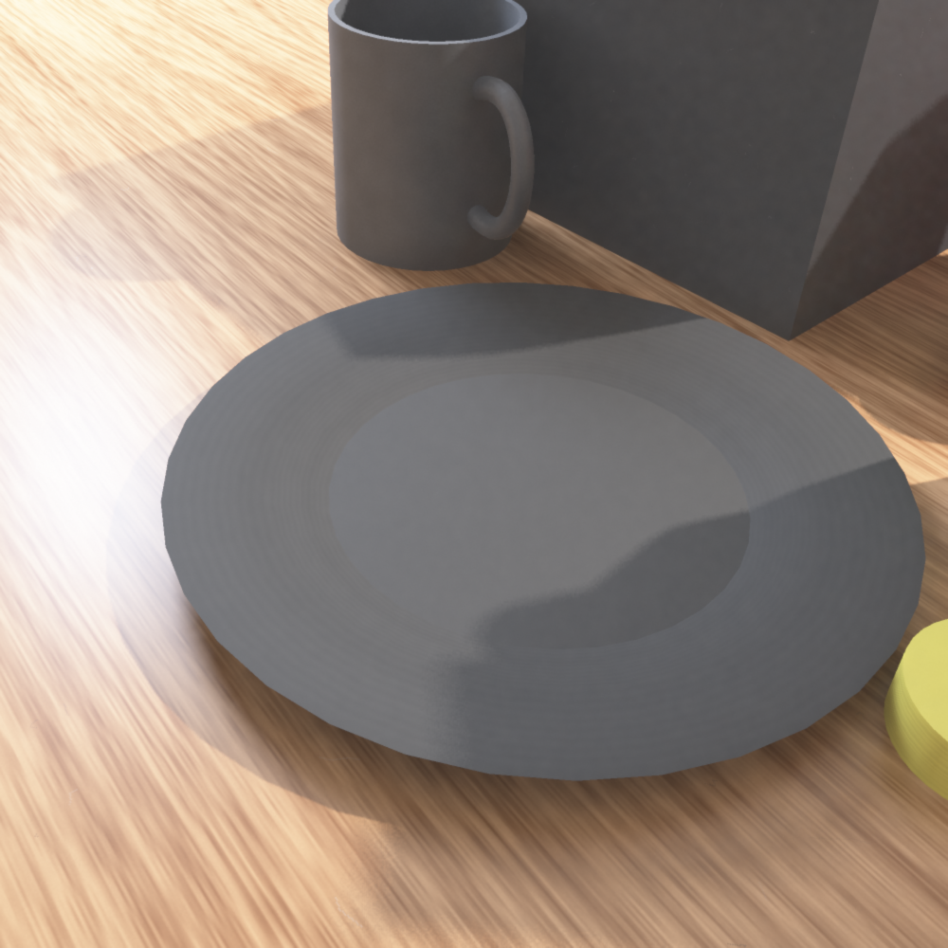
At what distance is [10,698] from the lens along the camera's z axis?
0.307 meters

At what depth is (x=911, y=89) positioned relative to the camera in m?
0.434

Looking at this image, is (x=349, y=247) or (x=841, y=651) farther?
(x=349, y=247)

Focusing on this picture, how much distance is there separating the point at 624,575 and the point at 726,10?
236mm

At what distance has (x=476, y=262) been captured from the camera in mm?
513

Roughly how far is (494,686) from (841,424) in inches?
7.11

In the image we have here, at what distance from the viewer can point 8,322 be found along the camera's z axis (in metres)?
0.458

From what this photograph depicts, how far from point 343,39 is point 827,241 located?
219mm

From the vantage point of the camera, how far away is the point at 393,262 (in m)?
0.506

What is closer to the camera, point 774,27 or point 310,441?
point 310,441

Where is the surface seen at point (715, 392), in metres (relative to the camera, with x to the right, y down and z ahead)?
(0.094, -0.032, 0.422)

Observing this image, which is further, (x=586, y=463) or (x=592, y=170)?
(x=592, y=170)

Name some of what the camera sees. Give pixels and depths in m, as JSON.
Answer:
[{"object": "plate", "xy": [543, 531], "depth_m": 0.364}]

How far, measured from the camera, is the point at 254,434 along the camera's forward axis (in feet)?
1.266

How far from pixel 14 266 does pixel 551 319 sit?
247 millimetres

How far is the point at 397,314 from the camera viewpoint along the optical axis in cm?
45.0

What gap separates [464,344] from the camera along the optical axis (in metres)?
0.442

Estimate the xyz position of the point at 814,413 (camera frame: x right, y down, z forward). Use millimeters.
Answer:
(128, -23, 408)
